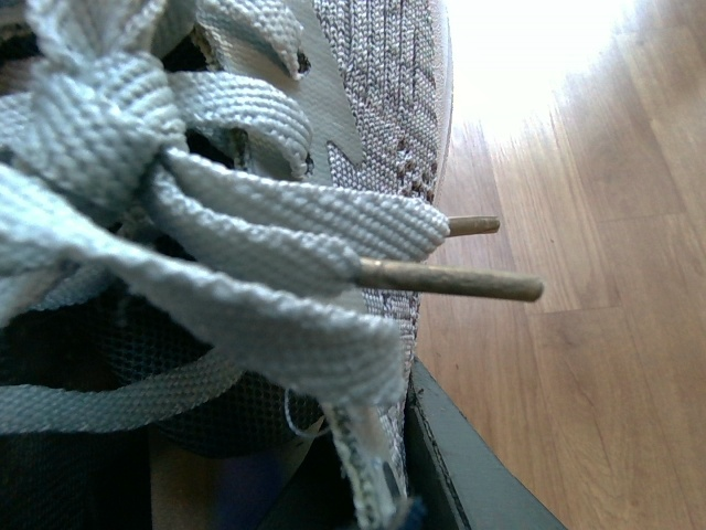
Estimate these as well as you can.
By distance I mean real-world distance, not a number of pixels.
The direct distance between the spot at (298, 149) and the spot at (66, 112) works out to 0.031 m.
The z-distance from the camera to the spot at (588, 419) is 0.502 m.
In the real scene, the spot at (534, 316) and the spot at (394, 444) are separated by 0.524 m, point to point.
